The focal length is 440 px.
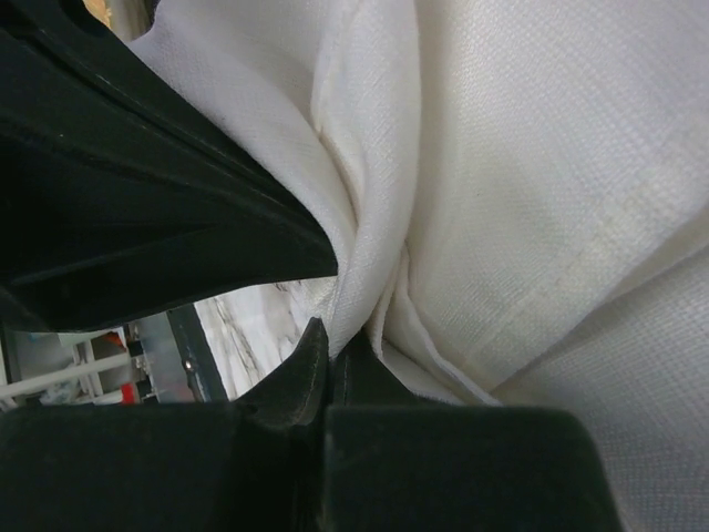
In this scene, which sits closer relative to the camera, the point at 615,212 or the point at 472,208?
the point at 615,212

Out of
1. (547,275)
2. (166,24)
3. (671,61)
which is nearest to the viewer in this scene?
(671,61)

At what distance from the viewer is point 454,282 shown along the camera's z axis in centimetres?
11.0

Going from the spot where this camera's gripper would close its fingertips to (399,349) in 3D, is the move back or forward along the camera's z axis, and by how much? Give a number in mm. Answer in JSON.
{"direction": "back", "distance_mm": 21}

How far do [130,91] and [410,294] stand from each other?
83 mm

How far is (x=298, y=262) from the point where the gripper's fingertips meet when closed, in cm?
3.8

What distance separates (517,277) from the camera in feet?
0.307

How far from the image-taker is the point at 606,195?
0.247 feet

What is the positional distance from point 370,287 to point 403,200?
0.077 ft

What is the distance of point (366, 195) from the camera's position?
0.349 feet

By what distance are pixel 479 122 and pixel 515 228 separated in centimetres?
2.4

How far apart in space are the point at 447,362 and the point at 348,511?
8.8 cm

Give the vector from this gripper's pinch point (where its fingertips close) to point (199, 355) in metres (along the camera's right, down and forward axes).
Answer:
(-0.142, 0.062, 0.259)

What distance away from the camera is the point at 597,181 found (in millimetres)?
76

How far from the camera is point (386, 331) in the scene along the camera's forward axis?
13.1cm

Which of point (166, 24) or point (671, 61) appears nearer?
point (671, 61)

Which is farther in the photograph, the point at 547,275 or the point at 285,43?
the point at 285,43

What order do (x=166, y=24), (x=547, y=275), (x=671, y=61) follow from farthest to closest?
(x=166, y=24) → (x=547, y=275) → (x=671, y=61)

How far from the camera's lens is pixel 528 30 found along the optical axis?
80 mm

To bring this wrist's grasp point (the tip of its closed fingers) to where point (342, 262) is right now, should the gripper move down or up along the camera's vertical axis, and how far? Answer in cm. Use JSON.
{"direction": "up", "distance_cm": 2.1}

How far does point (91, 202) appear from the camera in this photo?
0.095 m

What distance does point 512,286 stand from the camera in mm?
95

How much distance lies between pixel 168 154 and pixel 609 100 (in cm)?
8.4

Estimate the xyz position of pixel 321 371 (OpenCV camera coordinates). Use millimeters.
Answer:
(-8, 22, 94)

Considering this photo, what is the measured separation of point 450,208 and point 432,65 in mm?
33

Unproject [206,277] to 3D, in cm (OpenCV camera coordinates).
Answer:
(-4.2, 0.3, 12.0)

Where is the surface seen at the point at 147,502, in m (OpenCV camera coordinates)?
(-0.014, 0.016, 0.029)
